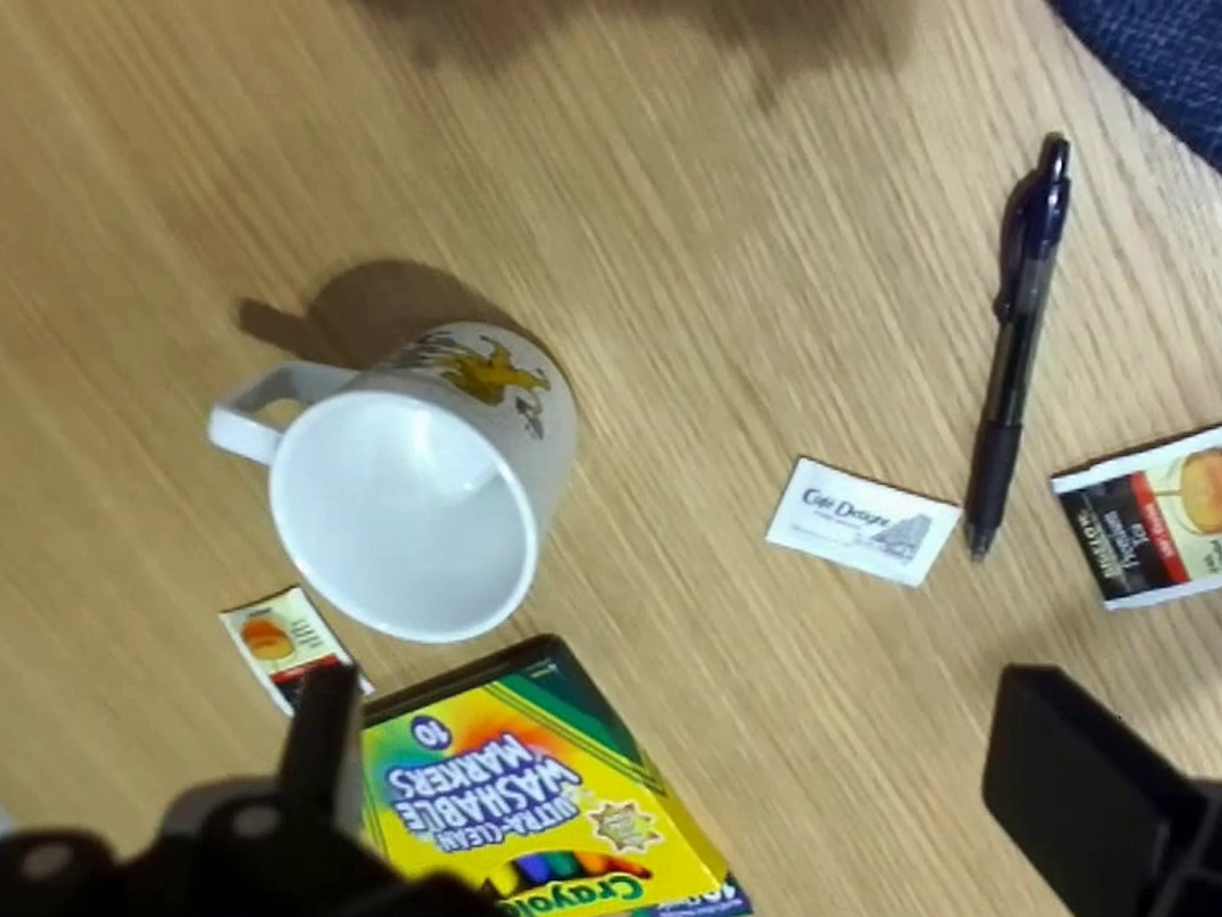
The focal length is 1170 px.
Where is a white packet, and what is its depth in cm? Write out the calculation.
Location: (866, 518)
Edges: (781, 498), (941, 549)
Size in the image = sqrt((941 - 781)^2 + (549 - 498)^2) = 168 px
True size: about 5.8 cm
Depth = focal length * true size / size in the image = 1170 * 5.8 / 168 = 40.4 cm
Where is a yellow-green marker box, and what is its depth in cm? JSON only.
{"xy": [525, 793], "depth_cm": 53.5}
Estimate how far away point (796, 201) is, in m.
0.37
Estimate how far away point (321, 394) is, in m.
0.44
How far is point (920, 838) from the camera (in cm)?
48.3
